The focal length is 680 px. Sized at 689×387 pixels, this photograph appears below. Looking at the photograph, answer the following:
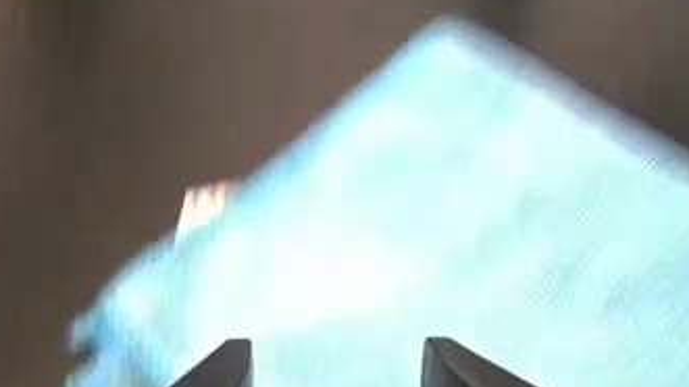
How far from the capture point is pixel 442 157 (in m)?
0.210

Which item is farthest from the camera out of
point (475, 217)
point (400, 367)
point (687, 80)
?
point (687, 80)

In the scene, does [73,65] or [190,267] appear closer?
[190,267]

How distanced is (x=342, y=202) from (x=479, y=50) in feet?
0.265

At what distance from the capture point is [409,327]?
0.174 m

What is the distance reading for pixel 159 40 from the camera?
235mm

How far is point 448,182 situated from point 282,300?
0.206ft

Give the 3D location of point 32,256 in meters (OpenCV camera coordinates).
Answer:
(-0.087, 0.017, 0.179)

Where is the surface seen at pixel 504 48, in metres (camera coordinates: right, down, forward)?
(0.054, -0.049, 0.242)

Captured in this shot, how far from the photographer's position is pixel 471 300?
0.180 m

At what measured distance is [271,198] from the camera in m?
0.196

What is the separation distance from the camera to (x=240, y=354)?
95 millimetres

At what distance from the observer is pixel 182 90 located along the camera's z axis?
0.221 m

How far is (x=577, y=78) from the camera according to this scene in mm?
235

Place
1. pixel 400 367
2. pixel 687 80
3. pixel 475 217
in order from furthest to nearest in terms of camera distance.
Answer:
pixel 687 80
pixel 475 217
pixel 400 367

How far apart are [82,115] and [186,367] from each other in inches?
3.77

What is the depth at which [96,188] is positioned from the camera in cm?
19.5

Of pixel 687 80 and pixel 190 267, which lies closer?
pixel 190 267

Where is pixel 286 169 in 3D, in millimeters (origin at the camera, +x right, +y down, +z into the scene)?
(-18, -7, 203)

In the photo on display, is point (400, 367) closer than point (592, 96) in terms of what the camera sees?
Yes

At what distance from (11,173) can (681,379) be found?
7.59 inches

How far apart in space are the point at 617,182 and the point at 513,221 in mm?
36

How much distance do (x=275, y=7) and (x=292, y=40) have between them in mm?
19
